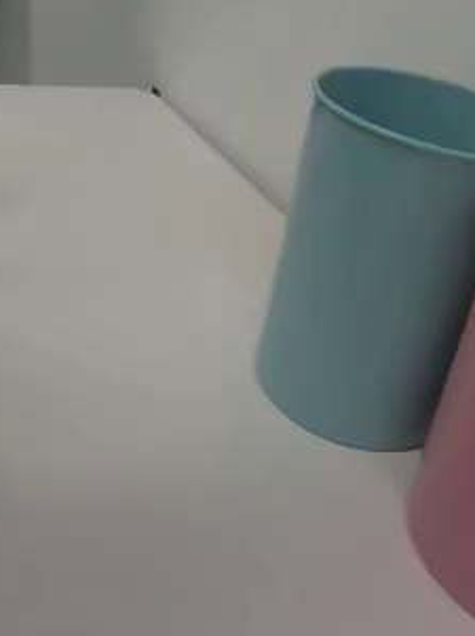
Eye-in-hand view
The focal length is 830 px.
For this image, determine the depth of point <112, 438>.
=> It's roughly 0.54 m from the lens.
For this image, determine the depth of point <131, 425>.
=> It's roughly 0.56 m from the lens.
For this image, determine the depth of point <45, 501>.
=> It's roughly 0.49 m from the lens.
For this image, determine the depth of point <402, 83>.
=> It's roughly 0.59 m from the lens.
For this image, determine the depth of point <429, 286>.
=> It's roughly 0.51 m from the lens.
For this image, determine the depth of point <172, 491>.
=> It's roughly 0.52 m from the lens.
